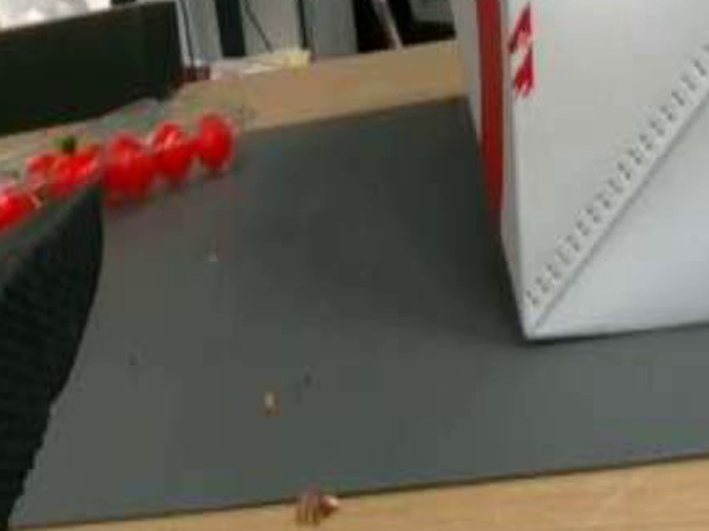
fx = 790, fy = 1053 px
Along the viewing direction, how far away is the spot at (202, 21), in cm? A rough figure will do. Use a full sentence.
Relative to the camera, the spot at (202, 21) sits at a depth of 142cm.

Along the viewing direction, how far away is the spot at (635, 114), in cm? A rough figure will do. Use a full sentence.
Relative to the camera, the spot at (635, 114) sits at a depth of 25cm.

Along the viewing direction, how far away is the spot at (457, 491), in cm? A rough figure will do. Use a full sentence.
Relative to the camera, the spot at (457, 491) sits at a depth of 23cm.

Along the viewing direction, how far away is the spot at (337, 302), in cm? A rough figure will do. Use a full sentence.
Relative to the camera, the spot at (337, 302) sits at a depth of 34cm.

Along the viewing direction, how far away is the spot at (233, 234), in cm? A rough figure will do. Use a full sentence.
Relative to the camera, the spot at (233, 234) sits at a depth of 43cm.

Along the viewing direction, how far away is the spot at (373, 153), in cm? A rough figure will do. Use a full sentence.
Relative to the camera, the spot at (373, 153) sits at a depth of 51cm.

